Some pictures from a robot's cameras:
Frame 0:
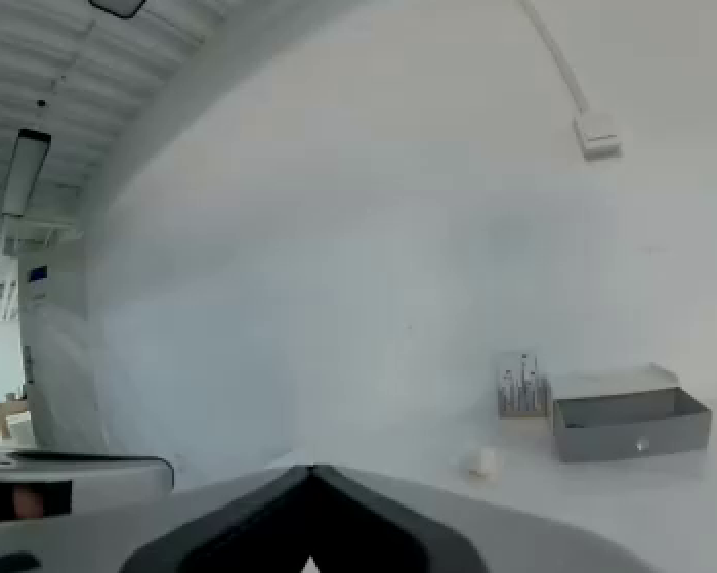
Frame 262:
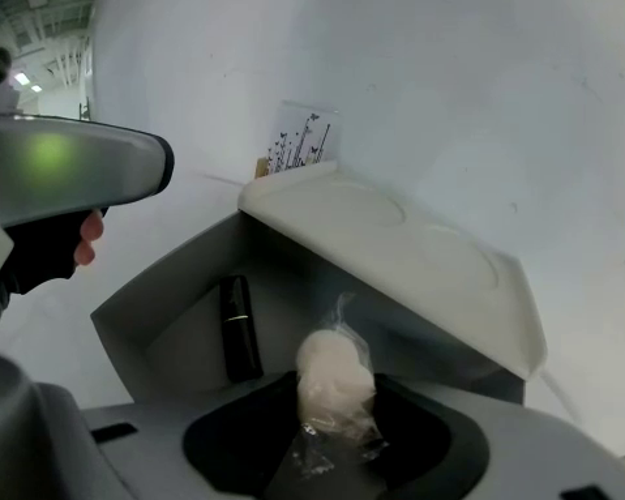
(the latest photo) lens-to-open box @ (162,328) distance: 12.6 cm
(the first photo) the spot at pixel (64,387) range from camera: 176.9 cm
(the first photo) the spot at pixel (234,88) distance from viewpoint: 112.6 cm
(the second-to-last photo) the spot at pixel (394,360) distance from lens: 79.0 cm
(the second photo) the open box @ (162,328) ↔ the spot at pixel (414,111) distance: 29.5 cm
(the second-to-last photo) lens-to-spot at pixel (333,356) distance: 87.1 cm
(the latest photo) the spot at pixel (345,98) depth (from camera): 20.0 cm
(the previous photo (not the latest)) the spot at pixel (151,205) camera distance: 138.3 cm
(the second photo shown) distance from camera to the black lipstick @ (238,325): 12.5 cm
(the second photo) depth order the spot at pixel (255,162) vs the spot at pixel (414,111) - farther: the spot at pixel (255,162)
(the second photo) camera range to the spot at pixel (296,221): 14.5 cm
